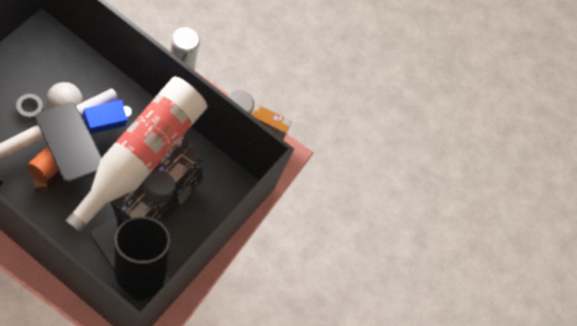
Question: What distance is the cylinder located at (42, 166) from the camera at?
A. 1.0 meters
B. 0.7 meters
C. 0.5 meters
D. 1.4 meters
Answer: D. 1.4 meters

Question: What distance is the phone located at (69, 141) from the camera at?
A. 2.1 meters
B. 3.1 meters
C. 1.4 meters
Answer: C. 1.4 meters

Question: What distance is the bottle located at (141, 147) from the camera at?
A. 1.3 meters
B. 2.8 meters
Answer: A. 1.3 meters

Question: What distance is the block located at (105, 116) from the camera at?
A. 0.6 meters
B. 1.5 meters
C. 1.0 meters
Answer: B. 1.5 meters

